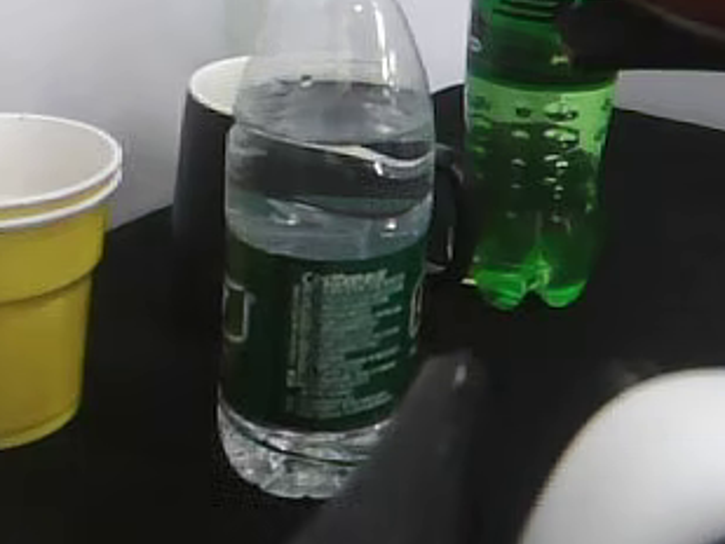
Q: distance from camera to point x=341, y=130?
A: Somewhere near 31.8 cm.
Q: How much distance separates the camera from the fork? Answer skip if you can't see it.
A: skip
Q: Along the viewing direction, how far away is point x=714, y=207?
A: The camera is 57.9 cm from point x=714, y=207.
